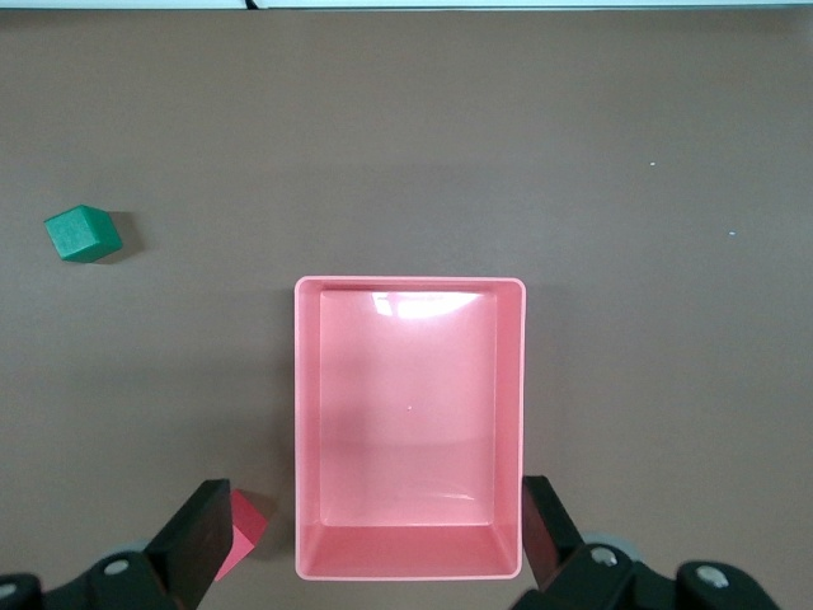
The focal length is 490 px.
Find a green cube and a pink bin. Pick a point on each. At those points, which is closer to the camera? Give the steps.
Green cube: pixel (83, 231), depth ~ 55.0 cm
Pink bin: pixel (410, 361), depth ~ 60.7 cm
Comparison: 55.0 < 60.7
Closer to the camera: green cube
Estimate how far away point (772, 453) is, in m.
0.62
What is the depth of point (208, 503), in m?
0.13
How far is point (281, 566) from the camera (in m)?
0.61
